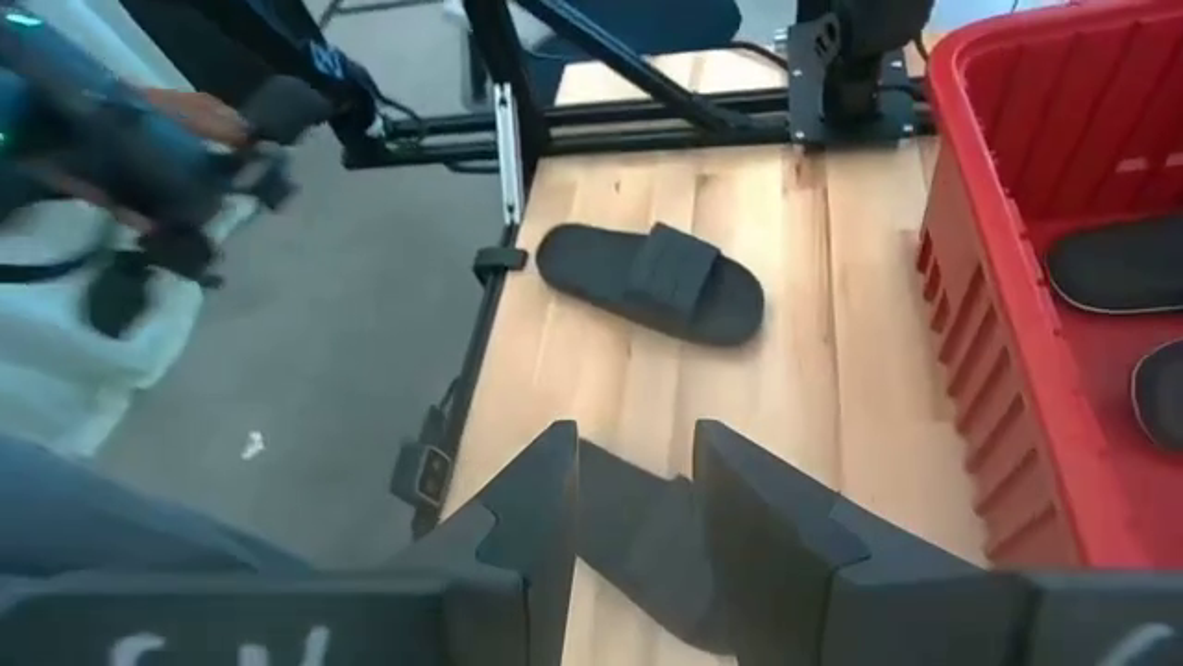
Does the black slide near x=658, y=278 fit in 200 mm of space side to side? Return a boolean. -> true
The bin near x=1054, y=80 from the black slide near x=658, y=278, distance? -> 326 mm
